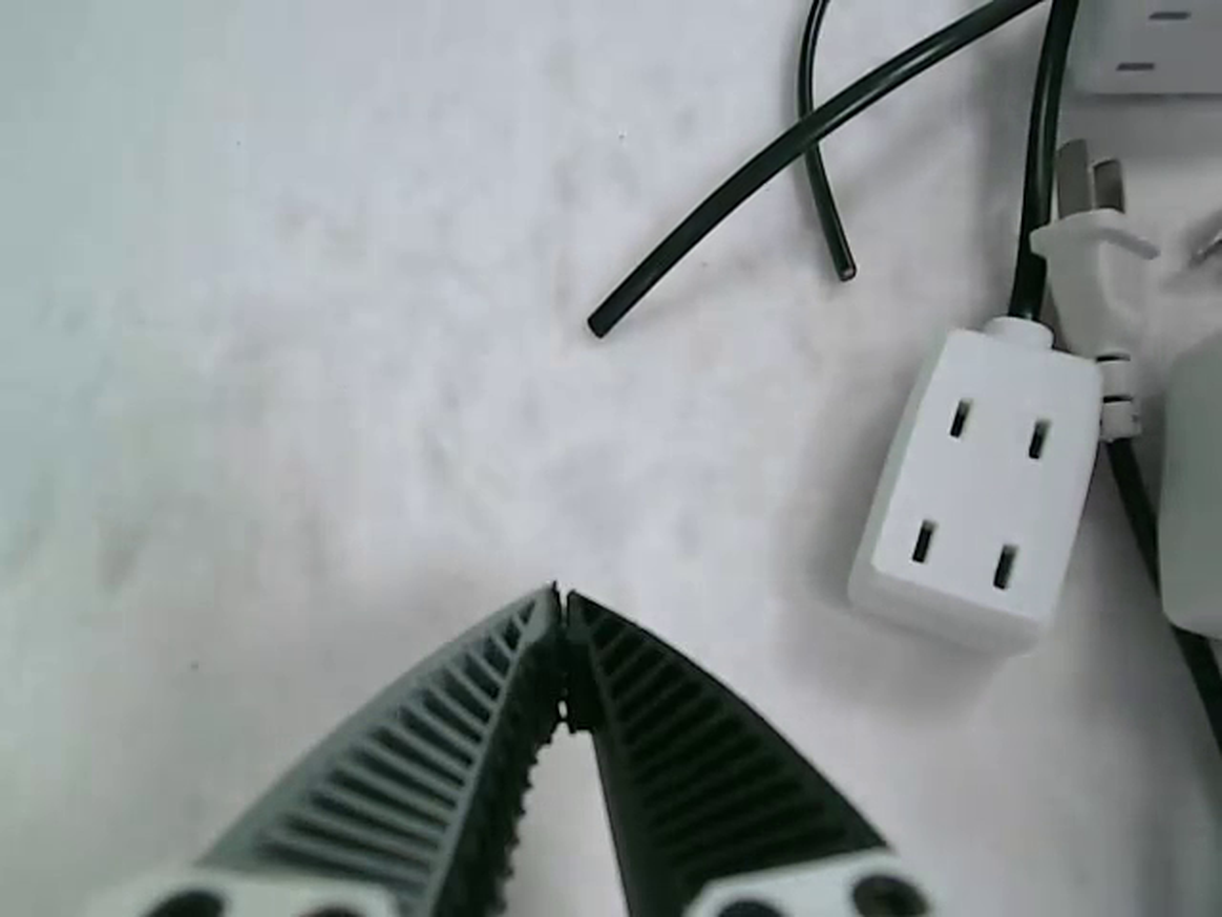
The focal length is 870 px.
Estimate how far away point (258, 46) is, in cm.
18.0
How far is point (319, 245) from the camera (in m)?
0.165
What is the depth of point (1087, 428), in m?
0.128
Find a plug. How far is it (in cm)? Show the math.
Pixel: (965, 545)
Edges: (939, 632), (1038, 323)
Size in pixels = √((1038 - 939)² + (632 - 323)²) = 324 px
Physical size ≈ 4.9 cm
Distance = focal length · physical size / size in pixels = 870 · 4.9 / 324 = 13.2 cm
